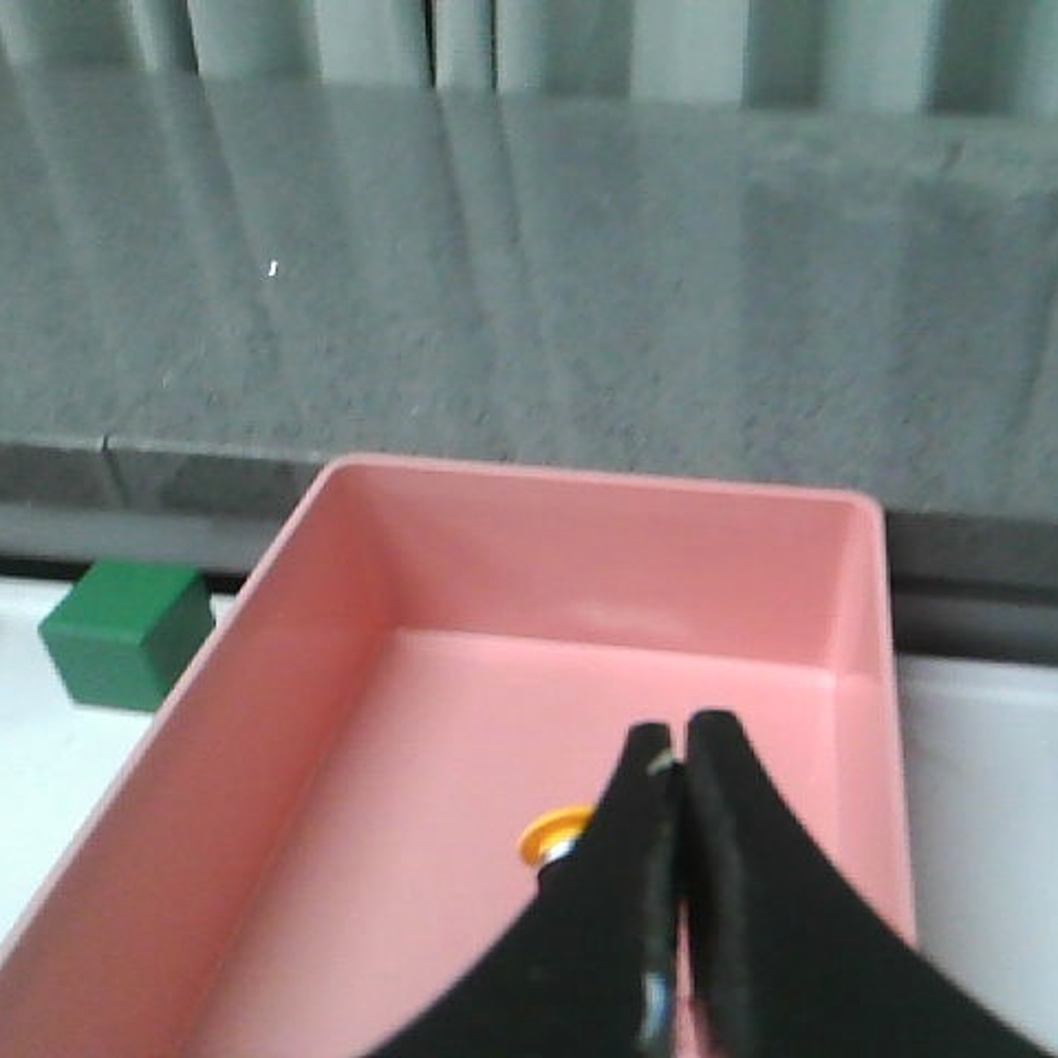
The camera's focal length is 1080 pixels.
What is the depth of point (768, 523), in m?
0.465
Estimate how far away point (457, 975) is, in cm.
38.4
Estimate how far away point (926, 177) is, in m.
0.846
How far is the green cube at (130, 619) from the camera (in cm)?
46.8
